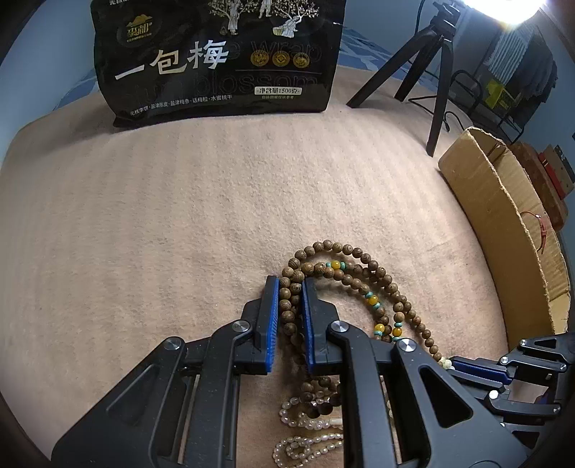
Operator: Length of the straight line joining pixel [217, 255] and pixel [438, 283] (metres)? Leave out the unit.
Robot: 0.161
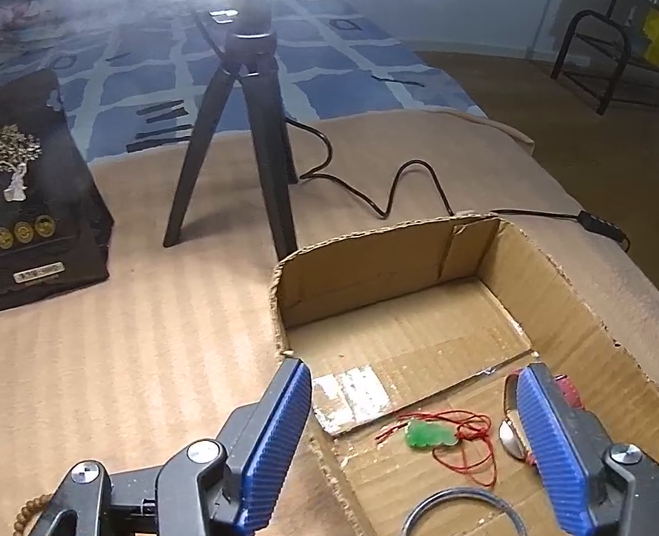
Operator: Length of the straight line joining pixel [258, 315] and pixel [534, 381] (metres)? Leave out the unit.
Robot: 0.215
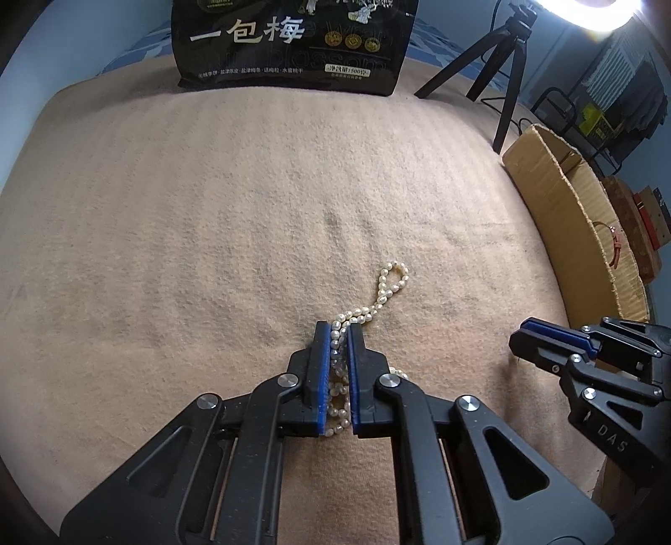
Operator: Length of the straight line joining pixel [307, 264] and pixel [245, 151] (metres)? Leave out the unit.
Robot: 0.098
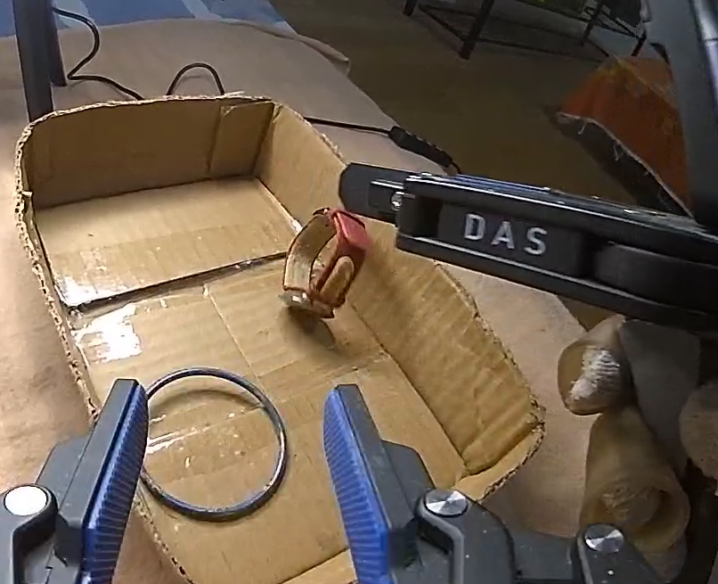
Operator: Length of the straight line joining pixel [211, 213] and pixel [259, 564] (metres)? Leave out the unit.
Robot: 0.209
